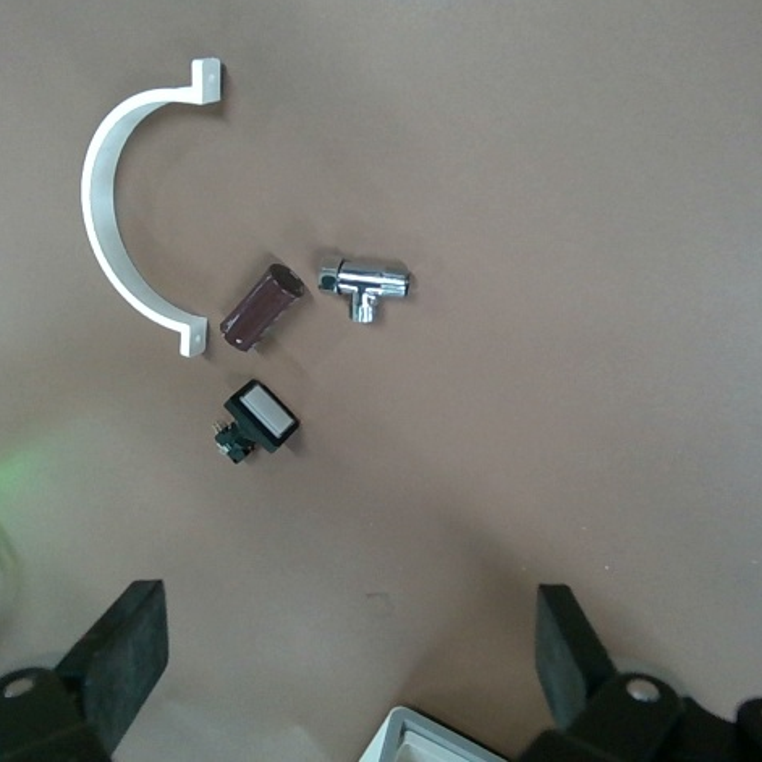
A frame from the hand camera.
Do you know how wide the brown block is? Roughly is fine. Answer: Roughly 3 cm.
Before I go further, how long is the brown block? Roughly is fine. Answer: Roughly 7 cm.
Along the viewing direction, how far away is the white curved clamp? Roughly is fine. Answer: Roughly 45 cm.
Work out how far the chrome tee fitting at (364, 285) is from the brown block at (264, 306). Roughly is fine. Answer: Roughly 7 cm.
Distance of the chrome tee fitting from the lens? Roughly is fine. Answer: Roughly 41 cm.
